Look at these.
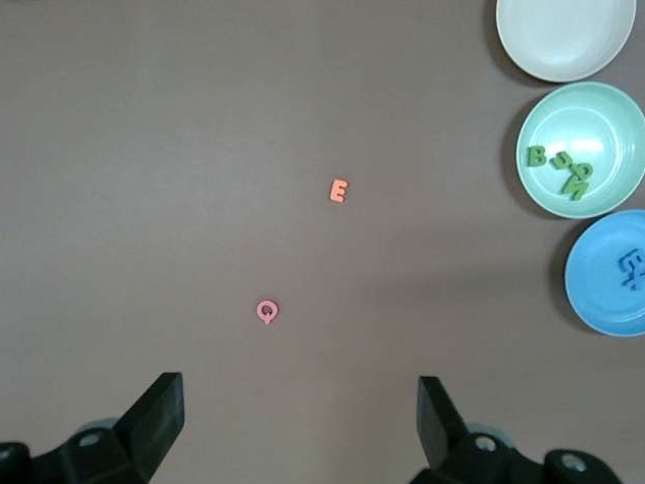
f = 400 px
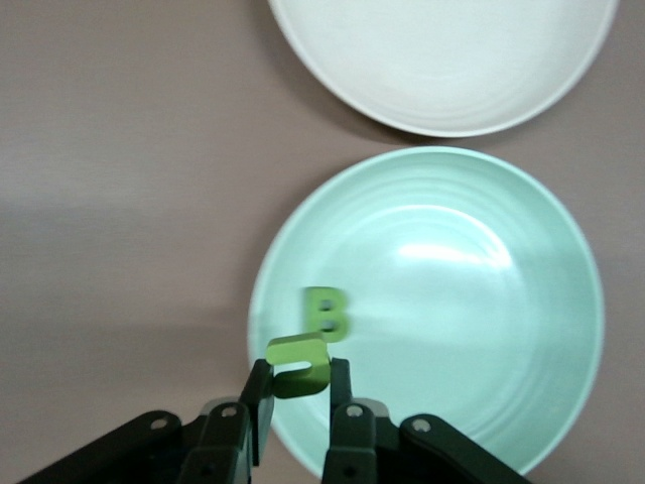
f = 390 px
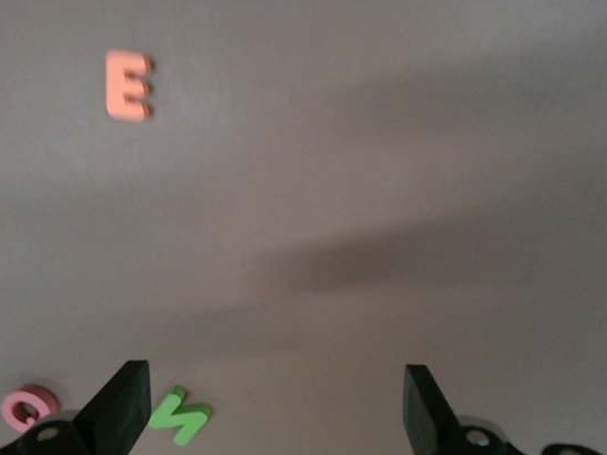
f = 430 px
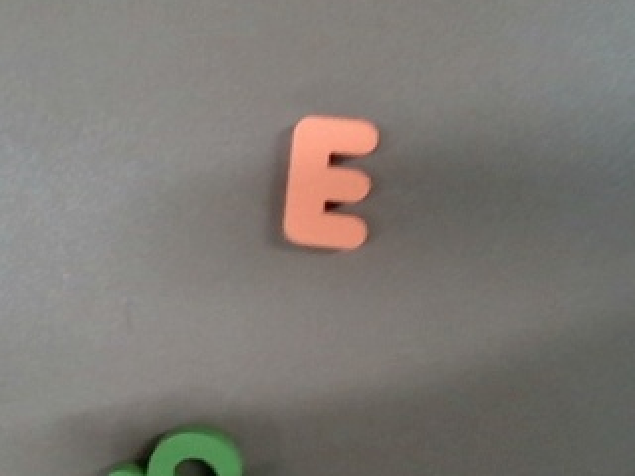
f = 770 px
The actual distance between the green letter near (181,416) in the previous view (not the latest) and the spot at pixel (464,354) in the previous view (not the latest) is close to 0.182 m.
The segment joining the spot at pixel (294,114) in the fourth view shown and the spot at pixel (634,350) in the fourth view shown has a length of 0.106 m.
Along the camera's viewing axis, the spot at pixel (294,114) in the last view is 0.197 m out.
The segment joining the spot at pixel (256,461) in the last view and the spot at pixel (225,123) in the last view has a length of 0.088 m.
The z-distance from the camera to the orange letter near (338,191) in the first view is 0.619 m.
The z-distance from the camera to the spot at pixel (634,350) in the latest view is 0.207 m.
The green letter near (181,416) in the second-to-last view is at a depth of 0.277 m.
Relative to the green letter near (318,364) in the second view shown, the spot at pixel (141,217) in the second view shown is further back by 0.066 m.
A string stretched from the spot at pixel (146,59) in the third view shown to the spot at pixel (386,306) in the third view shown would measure 0.188 m.
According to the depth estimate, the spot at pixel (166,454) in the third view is 0.295 m from the camera.
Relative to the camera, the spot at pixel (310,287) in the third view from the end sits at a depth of 0.220 m.
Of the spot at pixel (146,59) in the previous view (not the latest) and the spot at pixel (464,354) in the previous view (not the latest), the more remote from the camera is the spot at pixel (464,354) in the previous view (not the latest).
